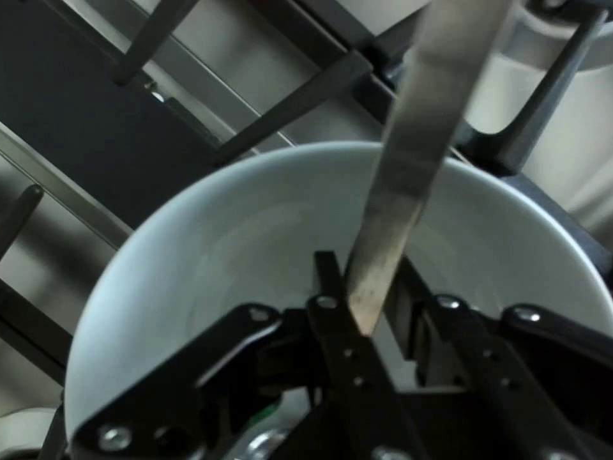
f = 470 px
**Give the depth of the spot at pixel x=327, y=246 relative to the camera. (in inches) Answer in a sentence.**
In camera coordinates, the spot at pixel x=327, y=246 has a depth of 7.2 in.

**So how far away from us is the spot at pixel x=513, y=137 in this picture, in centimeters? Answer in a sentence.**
Relative to the camera, the spot at pixel x=513, y=137 sits at a depth of 21.8 cm.

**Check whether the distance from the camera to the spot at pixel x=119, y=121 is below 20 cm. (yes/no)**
No.

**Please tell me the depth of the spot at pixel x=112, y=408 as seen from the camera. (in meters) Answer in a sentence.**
The camera is separated from the spot at pixel x=112, y=408 by 0.086 m.

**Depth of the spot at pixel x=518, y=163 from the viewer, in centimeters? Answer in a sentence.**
Looking through the camera, the spot at pixel x=518, y=163 is about 21.8 cm away.

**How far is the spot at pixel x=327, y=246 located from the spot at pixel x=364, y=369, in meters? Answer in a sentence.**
A string stretched from the spot at pixel x=327, y=246 to the spot at pixel x=364, y=369 would measure 0.091 m.

